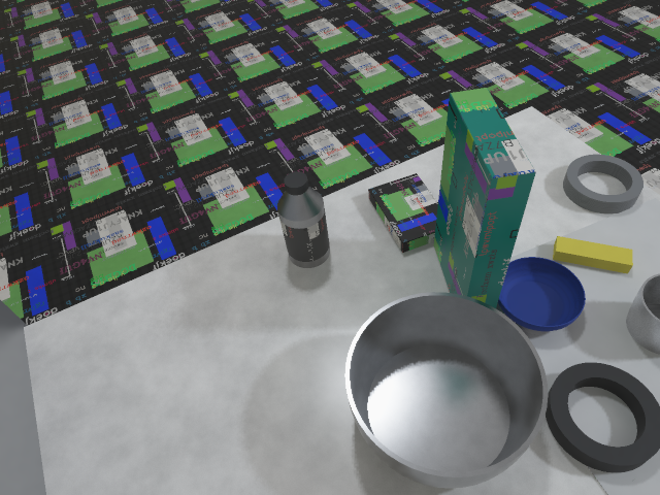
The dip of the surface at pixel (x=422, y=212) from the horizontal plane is 0 degrees.
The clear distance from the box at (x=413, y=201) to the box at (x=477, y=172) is 0.007 metres.
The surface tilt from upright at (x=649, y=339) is 5 degrees.
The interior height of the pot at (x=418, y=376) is 0.086 metres.
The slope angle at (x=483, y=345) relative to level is 73 degrees.
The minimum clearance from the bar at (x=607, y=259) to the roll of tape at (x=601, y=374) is 0.159 metres.
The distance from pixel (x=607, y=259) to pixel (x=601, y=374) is 0.177 metres.
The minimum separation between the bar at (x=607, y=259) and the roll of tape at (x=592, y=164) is 0.079 metres.
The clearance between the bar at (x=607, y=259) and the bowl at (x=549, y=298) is 0.030 metres.
